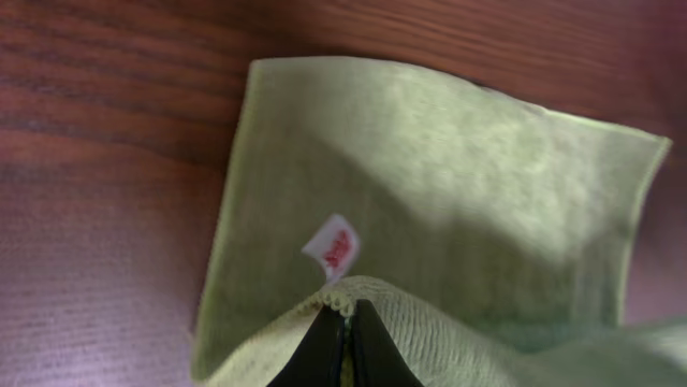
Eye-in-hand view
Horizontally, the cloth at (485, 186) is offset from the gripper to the right.
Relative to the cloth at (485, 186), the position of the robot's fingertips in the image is lower.
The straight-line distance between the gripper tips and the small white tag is 8.5 centimeters.
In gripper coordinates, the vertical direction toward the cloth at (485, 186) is down.
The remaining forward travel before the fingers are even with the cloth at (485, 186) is 13.3 centimeters.
